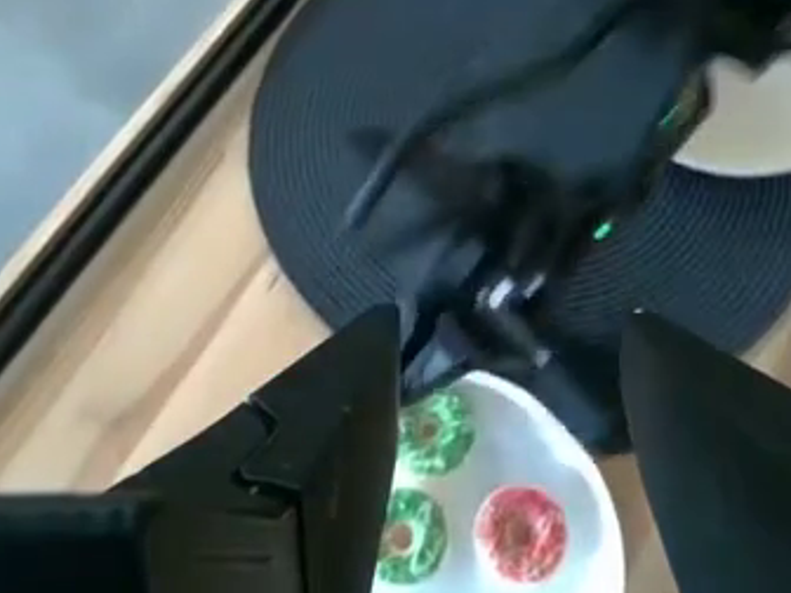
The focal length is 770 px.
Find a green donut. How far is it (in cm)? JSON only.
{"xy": [413, 540], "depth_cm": 38.2}
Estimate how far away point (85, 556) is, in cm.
3.4
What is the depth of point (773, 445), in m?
0.068
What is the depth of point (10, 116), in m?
1.518
